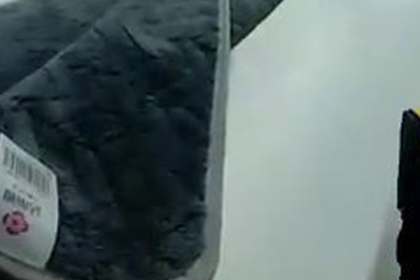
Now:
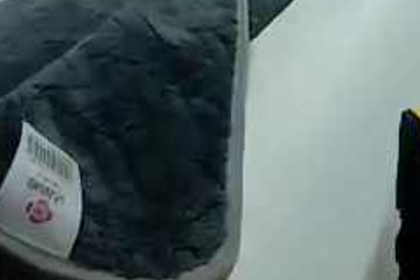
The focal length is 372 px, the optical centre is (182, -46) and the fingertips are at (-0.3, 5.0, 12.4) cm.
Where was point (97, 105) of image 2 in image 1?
[75, 116]
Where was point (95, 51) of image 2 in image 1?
[75, 62]
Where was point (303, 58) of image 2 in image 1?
[286, 66]
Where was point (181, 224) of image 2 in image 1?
[159, 235]
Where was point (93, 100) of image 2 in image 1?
[72, 111]
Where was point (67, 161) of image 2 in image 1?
[44, 173]
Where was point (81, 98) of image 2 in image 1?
[60, 109]
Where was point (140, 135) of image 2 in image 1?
[119, 146]
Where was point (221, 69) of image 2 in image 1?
[201, 78]
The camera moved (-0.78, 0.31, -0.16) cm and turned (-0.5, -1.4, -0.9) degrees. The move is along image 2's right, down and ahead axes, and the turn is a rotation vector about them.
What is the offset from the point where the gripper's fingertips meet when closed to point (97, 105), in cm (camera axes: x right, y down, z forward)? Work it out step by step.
In image 1: (75, 116)
Lens distortion: too large to triangulate
Estimated depth ≈ 17.1 cm
Right of the camera ≈ -4.2 cm
Down from the camera ≈ 7.5 cm
From the fingertips = (right, down, depth) − fingertips = (-4.2, 7.5, 17.1) − (-0.3, 5.0, 12.4) = (-3.9, 2.5, 4.7) cm
Would the fingertips close on that exact spot? no
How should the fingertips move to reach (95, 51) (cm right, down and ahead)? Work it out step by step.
In image 1: (75, 62)
Lens distortion: too large to triangulate
Estimated depth ≈ 20.6 cm
Right of the camera ≈ -5.0 cm
Down from the camera ≈ 5.6 cm
From the fingertips = (right, down, depth) − fingertips = (-5.0, 5.6, 20.6) − (-0.3, 5.0, 12.4) = (-4.7, 0.6, 8.2) cm
Would the fingertips close on that exact spot? no
